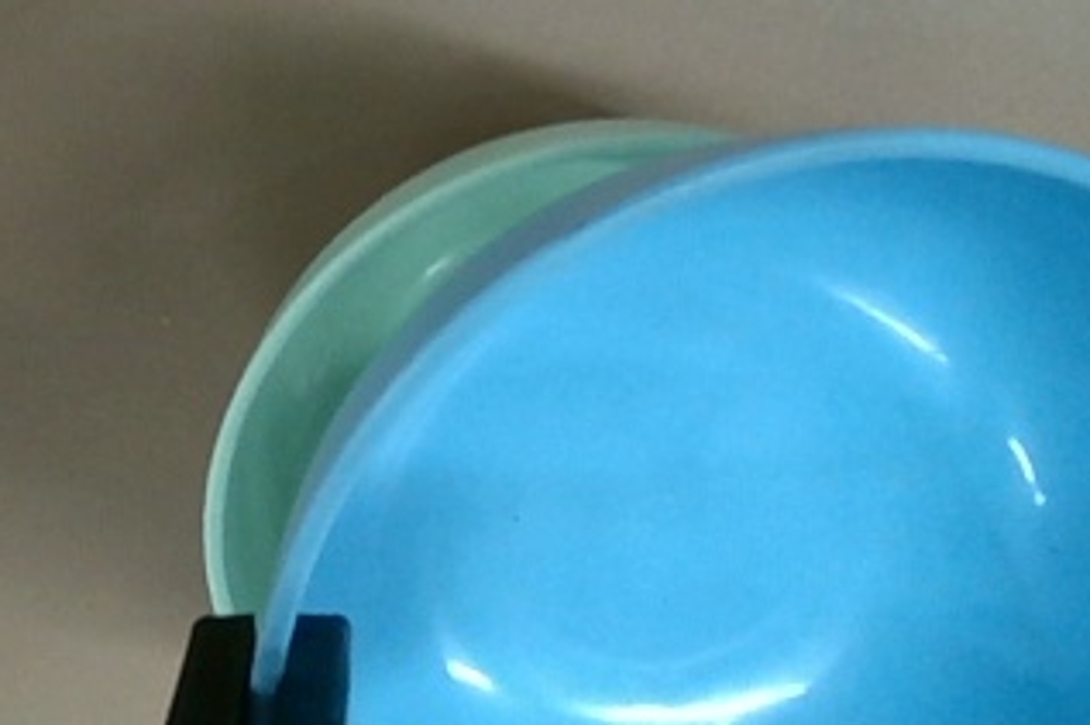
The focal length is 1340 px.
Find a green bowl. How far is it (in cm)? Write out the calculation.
Pixel: (393, 259)
Edges: (207, 512), (598, 121)
Apparent size = √((598 - 207)² + (512 - 121)²) = 553 px
Physical size ≈ 8.4 cm
Depth = focal length · physical size / apparent size = 1340 · 8.4 / 553 = 20.4 cm
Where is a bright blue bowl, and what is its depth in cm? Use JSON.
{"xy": [868, 503], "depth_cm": 18.3}
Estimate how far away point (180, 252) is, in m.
0.25
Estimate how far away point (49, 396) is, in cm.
26.0
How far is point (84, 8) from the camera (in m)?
0.23
